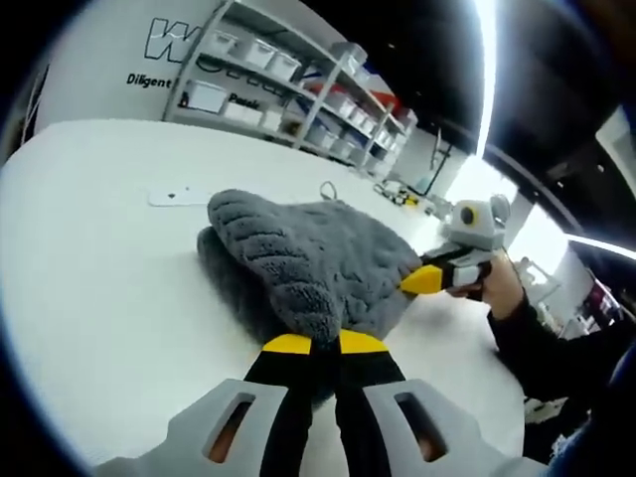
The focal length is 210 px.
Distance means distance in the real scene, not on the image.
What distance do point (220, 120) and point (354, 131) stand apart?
277.2cm

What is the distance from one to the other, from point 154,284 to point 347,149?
3.42m

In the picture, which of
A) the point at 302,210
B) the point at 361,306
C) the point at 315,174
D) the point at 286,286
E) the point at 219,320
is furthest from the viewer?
the point at 315,174

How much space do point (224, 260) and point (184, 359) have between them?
0.268 feet

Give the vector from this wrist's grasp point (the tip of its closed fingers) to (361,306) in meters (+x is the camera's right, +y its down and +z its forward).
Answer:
(0.032, 0.001, 0.026)

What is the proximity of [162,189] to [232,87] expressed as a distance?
8.043 feet

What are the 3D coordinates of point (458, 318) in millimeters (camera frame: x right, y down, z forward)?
(235, 138, 286)

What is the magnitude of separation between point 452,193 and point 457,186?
24.8 cm

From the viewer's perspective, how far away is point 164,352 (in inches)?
3.33

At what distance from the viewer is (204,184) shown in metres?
0.28

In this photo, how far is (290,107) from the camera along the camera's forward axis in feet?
8.29

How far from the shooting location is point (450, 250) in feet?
0.79

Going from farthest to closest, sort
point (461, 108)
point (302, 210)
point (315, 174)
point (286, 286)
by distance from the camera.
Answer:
1. point (461, 108)
2. point (315, 174)
3. point (302, 210)
4. point (286, 286)

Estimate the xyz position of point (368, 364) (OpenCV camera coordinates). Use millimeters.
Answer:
(18, 50, 71)

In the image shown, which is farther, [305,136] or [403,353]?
[305,136]

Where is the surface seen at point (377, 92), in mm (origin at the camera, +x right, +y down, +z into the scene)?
(1128, -2957, 3435)

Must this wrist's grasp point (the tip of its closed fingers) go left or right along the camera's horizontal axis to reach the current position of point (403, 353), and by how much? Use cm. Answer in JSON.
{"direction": "right", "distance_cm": 8.4}

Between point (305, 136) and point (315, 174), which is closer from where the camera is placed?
point (315, 174)

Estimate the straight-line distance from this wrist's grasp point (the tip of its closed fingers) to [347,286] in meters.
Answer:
0.04

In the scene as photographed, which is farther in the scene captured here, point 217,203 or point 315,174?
point 315,174

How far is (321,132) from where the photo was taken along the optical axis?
2726mm

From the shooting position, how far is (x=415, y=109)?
13.199 feet

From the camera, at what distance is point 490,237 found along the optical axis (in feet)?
0.66

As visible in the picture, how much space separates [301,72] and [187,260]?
119.77 inches

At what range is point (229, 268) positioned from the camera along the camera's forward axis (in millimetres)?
147

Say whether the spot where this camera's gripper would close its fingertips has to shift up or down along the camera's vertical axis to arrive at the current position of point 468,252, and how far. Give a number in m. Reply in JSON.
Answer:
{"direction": "up", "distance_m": 0.031}

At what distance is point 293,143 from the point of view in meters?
2.29
